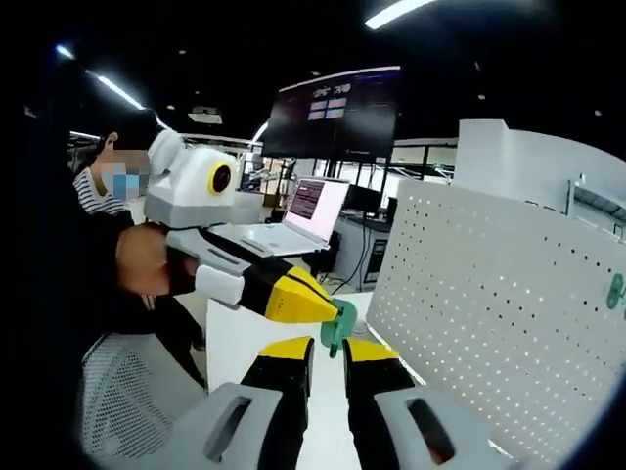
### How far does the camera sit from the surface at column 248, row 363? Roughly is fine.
About 309 millimetres from the camera.

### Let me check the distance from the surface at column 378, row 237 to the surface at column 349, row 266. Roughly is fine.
Just about 540 millimetres.

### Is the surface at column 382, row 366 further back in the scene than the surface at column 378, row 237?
no

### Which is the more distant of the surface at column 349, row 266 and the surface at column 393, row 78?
The surface at column 349, row 266 sits farther back.

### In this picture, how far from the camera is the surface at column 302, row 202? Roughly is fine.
Looks like 866 millimetres.

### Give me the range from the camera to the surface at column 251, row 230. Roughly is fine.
Close to 780 millimetres.

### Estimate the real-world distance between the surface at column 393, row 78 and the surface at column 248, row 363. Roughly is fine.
~817 millimetres

